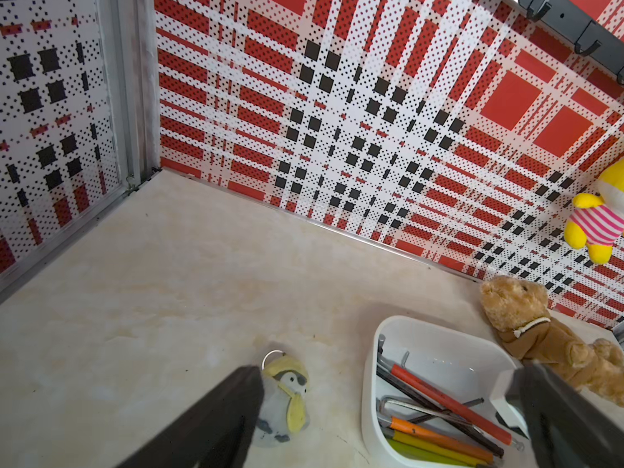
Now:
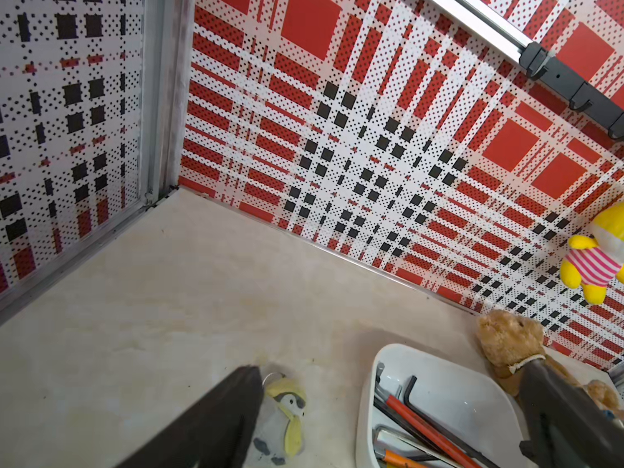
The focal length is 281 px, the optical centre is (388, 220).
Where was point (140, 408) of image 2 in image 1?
[137, 395]
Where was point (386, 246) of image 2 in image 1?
[384, 218]
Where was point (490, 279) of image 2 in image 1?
[492, 245]
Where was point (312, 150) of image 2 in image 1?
[298, 119]
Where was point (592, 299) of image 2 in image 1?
[597, 258]
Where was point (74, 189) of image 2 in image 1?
[44, 176]
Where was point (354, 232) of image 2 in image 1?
[350, 206]
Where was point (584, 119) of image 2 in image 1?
[590, 65]
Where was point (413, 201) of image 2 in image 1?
[409, 169]
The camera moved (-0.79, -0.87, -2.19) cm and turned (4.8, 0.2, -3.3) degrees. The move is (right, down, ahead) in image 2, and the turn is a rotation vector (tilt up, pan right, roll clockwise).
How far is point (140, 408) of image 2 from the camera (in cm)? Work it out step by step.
In image 1: (137, 395)
Lens distortion: small, but non-square pixels can throw off triangulation
Depth by eye: about 28.8 cm
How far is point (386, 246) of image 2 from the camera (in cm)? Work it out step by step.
In image 1: (384, 218)
Lens distortion: small
Without the rotation = (384, 218) rotated by (-4.8, -0.2, 3.3) degrees = (382, 241)
Disparity in y = 241 - 246 = -5 px, too small to triangulate
Depth by eye: about 63.4 cm
